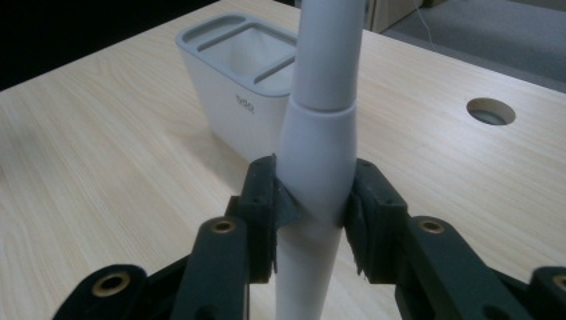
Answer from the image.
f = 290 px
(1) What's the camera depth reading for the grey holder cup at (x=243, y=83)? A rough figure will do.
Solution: 21 centimeters
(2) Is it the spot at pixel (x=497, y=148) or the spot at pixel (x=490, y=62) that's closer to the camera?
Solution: the spot at pixel (x=497, y=148)
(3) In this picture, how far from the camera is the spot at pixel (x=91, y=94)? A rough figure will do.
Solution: 41 centimeters
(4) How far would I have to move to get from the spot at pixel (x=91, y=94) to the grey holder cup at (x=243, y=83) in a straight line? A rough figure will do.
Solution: 32 centimeters
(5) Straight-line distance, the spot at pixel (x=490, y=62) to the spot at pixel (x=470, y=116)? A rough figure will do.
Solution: 157 centimeters
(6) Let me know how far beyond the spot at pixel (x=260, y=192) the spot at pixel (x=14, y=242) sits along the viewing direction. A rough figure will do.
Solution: 19 centimeters
